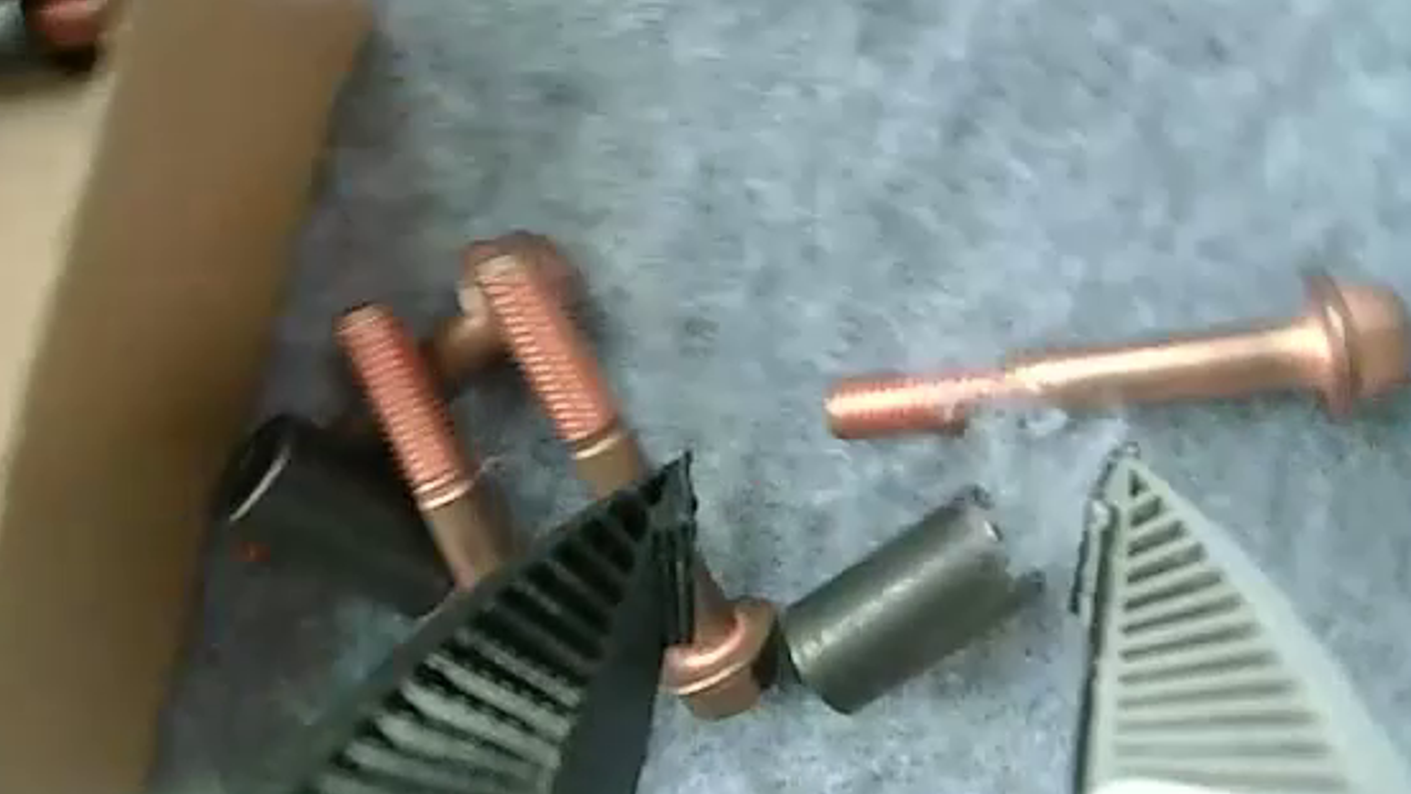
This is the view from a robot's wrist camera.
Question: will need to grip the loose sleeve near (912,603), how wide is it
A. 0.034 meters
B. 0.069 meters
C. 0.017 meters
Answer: C.

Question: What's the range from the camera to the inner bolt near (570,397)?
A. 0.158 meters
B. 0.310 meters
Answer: A.

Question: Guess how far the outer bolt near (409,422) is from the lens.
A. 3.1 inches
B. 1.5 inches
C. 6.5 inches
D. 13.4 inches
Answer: C.

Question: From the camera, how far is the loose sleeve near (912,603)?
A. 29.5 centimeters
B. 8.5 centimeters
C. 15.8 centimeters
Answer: C.

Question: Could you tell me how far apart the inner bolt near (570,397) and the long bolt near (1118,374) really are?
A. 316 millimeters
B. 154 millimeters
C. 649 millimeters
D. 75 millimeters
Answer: D.

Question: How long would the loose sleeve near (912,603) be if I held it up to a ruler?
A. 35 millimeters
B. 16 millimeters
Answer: A.

